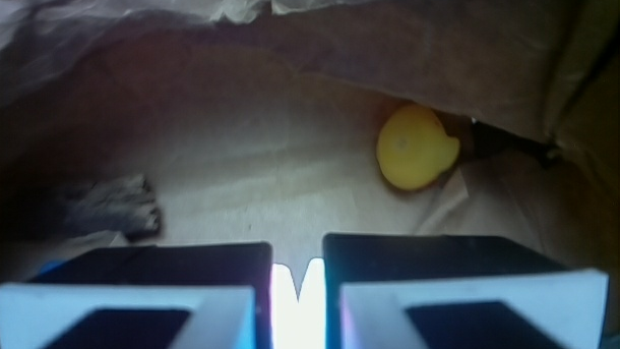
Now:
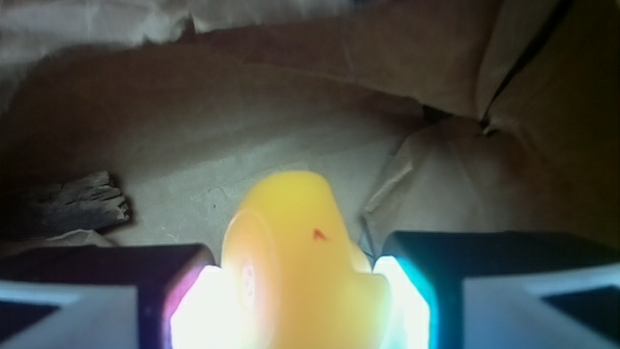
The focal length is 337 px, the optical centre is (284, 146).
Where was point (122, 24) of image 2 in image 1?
[203, 0]
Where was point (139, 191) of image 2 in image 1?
[171, 203]
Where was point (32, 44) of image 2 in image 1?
[114, 0]
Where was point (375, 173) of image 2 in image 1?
[423, 206]
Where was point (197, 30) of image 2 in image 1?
[274, 12]
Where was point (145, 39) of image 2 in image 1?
[223, 16]
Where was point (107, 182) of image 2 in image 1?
[141, 185]
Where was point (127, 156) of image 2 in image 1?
[165, 164]
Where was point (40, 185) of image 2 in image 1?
[70, 182]
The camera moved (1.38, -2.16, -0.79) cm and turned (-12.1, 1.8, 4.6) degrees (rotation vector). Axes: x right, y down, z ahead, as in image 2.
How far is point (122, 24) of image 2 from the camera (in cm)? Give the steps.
Match in image 1: (203, 0)
Lens distortion: small
With the camera's turn undone = (203, 0) rotated by (12.1, -1.8, -4.6) degrees = (165, -88)
Parallax in y = -88 − 24 = -112 px
Pixels from centre = -88 − 146 = -234 px
Depth = (focal length × move down − pixels from centre × move ahead) / parallax = (337 × (-2.16) − (-234) × (-0.79)) / (-112) = (-727.92 − 184.86) / (-112) = -912.78 / (-112) = 8.1 cm
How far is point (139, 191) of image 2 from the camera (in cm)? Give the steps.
Match in image 1: (171, 203)
Lens distortion: small
With the camera's turn undone = (171, 203) rotated by (12.1, -1.8, -4.6) degrees = (163, 141)
Parallax in y = 141 − 191 = -50 px
Pixels from centre = 141 − 146 = -5 px
Depth = (focal length × move down − pixels from centre × move ahead) / parallax = (337 × (-2.16) − (-5) × (-0.79)) / (-50) = (-727.92 − 3.95) / (-50) = -731.87 / (-50) = 14.6 cm
